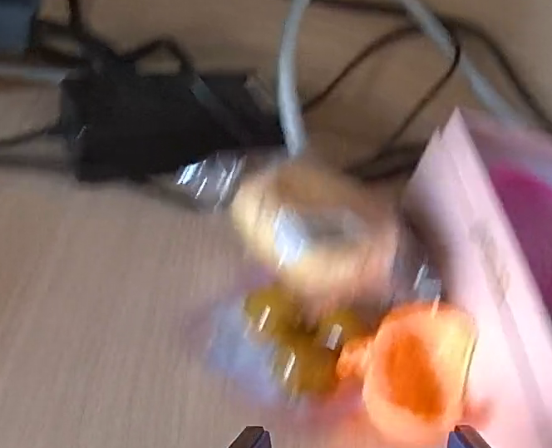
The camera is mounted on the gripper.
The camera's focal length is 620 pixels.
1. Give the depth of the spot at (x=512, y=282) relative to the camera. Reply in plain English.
Roughly 216 mm.
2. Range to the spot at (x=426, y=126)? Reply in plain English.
Depth: 355 mm.
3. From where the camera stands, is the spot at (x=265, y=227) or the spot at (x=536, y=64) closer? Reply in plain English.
The spot at (x=265, y=227) sits closer.
